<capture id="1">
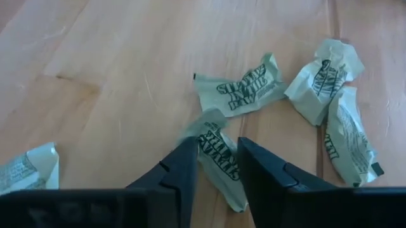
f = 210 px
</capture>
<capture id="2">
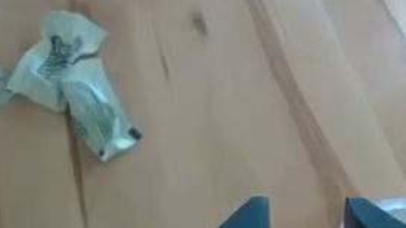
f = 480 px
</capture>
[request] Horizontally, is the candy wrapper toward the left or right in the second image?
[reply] left
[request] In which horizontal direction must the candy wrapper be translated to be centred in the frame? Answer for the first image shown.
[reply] left
